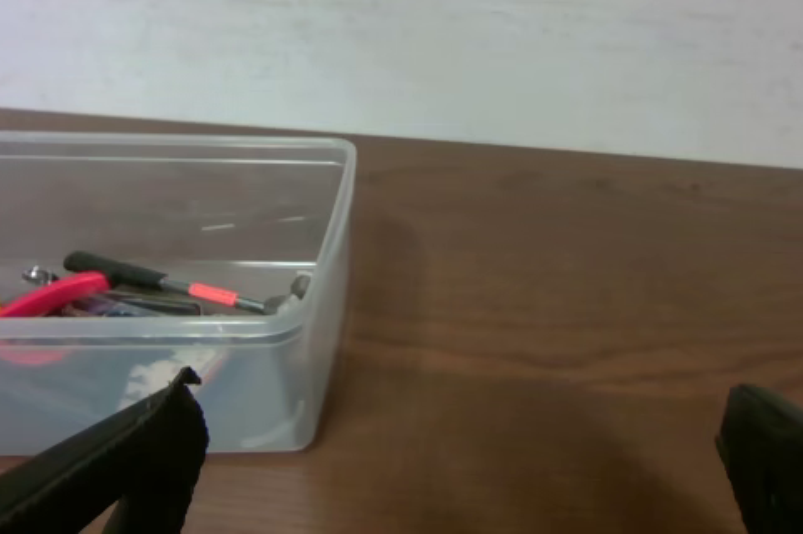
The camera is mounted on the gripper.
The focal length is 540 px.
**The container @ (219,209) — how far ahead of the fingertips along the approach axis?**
10.7 inches

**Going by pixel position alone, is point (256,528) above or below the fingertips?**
below

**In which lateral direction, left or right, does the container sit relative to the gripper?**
left

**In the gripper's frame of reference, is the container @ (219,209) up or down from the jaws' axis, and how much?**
2.7 inches down

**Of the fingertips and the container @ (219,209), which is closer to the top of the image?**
the container @ (219,209)

